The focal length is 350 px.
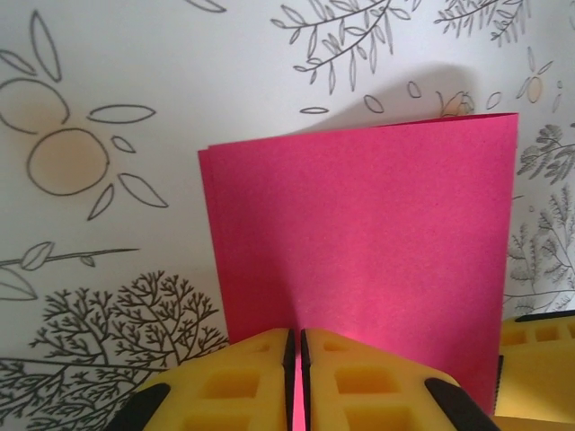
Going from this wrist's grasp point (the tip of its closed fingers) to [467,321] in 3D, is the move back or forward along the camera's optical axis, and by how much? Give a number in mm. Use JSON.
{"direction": "forward", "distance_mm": 25}

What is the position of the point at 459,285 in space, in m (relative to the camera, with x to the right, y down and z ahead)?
(0.055, 0.023, 0.113)

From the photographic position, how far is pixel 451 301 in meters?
0.113

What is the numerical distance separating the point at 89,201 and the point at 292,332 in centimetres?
5.4

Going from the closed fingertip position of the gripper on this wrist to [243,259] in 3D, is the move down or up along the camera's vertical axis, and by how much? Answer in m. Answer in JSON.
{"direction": "up", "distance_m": 0.024}

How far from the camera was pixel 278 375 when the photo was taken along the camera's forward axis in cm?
6.5

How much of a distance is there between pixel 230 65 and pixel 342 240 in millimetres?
50

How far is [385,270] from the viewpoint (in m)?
0.100

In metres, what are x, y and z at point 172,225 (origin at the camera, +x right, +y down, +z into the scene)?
(-0.024, 0.002, 0.073)

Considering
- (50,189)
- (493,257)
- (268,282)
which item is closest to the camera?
(50,189)

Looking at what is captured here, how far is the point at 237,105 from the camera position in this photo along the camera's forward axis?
7.4 centimetres

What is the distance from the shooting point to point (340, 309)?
0.097 m

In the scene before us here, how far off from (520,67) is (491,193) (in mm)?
52

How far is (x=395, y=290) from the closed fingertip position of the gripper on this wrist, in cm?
3.3

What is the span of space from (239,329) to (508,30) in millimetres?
126

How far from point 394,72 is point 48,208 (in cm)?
8.7

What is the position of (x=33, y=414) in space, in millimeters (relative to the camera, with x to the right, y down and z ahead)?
(-49, 38, 67)

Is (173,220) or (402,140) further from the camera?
(402,140)

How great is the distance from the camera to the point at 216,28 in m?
0.069

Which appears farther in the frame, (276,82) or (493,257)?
(493,257)

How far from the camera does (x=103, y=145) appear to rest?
63mm

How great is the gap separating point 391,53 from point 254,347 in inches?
3.21

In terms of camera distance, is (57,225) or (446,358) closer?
(57,225)

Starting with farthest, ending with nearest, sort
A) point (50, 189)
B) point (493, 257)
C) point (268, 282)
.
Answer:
point (493, 257)
point (268, 282)
point (50, 189)

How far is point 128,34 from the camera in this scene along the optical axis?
0.202 ft

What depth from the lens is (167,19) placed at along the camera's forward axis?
6.4 centimetres

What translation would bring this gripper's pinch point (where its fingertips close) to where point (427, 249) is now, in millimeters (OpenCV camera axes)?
(39, -24, 10)
